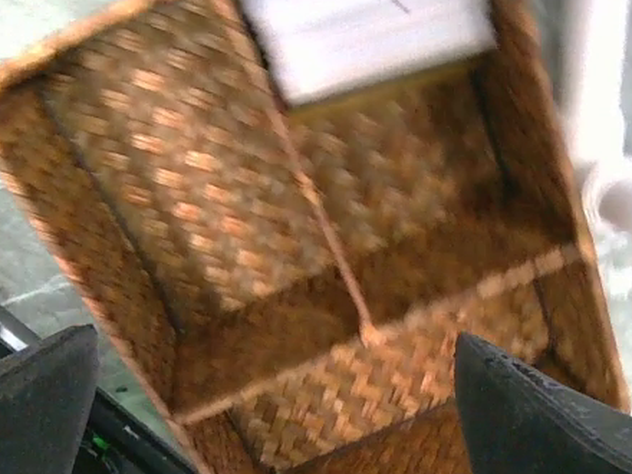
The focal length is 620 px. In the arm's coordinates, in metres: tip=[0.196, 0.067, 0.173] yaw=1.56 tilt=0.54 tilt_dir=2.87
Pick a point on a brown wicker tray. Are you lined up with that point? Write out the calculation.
Brown wicker tray: at (285, 247)
Spot straight below the gripper: (237, 184)
Offset right in the image: about 0.023 m
Offset up in the image: about -0.034 m
Image right, in the arm's axes = (cos(yaw), sin(yaw)) = (cos(1.56), sin(1.56)) = (0.011, 1.000)
Image up, in the arm's axes = (-sin(yaw), cos(yaw)) = (-1.000, 0.011)
Move = offset right * image right + offset up * image up = 0.023 * (0.011, 1.000) + (-0.034) * (-1.000, 0.011) = (0.034, 0.023) m
New position = tip + move = (0.196, 0.067) + (0.034, 0.023) = (0.230, 0.090) m
Distance to move = sqrt(0.034^2 + 0.023^2) = 0.041 m
Lined up (within 0.02 m)? 0.041 >= 0.02, so no
